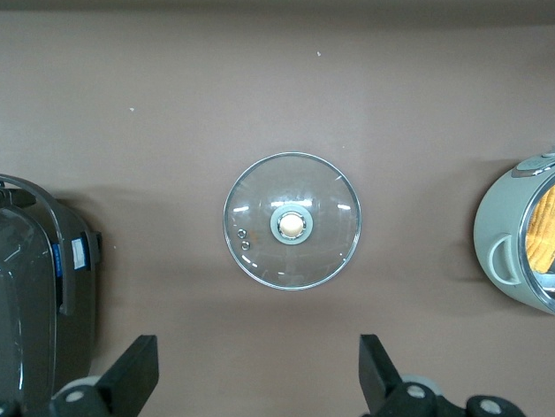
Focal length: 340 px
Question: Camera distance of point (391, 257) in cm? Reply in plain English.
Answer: 60.1 centimeters from the camera.

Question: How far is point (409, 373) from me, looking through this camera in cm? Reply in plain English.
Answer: 60.4 centimeters.

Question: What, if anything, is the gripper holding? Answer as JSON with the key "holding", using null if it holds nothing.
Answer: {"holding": null}

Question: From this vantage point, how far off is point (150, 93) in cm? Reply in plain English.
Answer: Somewhere near 60.5 centimeters.

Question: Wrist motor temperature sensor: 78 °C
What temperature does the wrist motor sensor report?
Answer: 78 °C

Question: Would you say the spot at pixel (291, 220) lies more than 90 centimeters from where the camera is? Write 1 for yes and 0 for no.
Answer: 0

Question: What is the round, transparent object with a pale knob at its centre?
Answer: A glass lid

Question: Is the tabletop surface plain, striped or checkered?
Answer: Plain

